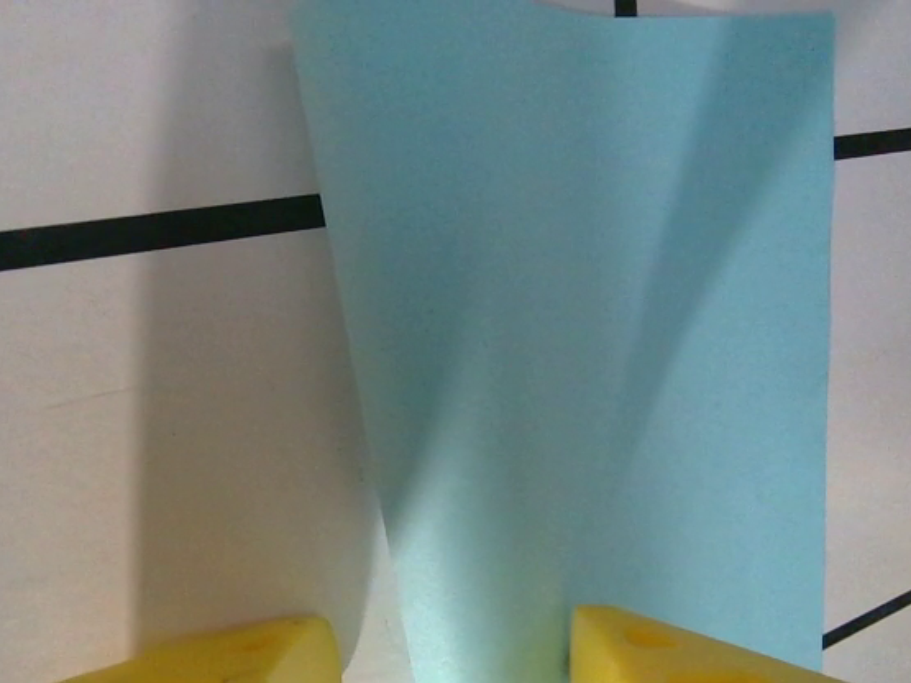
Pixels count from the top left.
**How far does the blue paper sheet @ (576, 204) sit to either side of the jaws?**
0.019 metres right

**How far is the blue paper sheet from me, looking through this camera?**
Roughly 0.090 metres

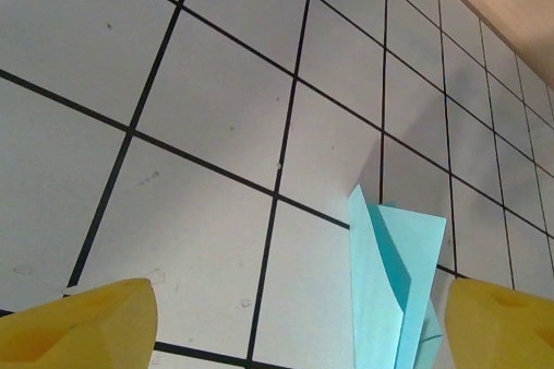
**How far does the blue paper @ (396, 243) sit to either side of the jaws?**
0.068 metres right

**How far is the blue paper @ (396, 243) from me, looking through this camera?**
Roughly 0.297 metres

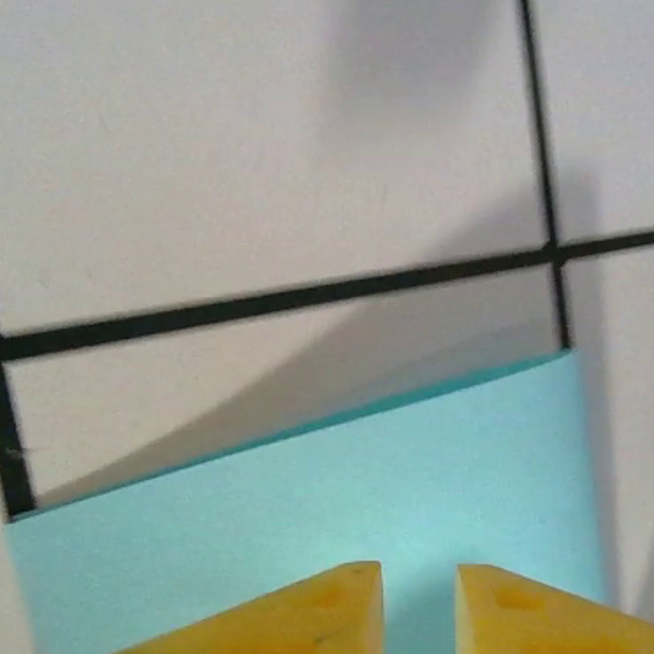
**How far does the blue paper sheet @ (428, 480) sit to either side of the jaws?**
0.002 metres right

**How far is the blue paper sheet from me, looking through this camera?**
Roughly 0.126 metres

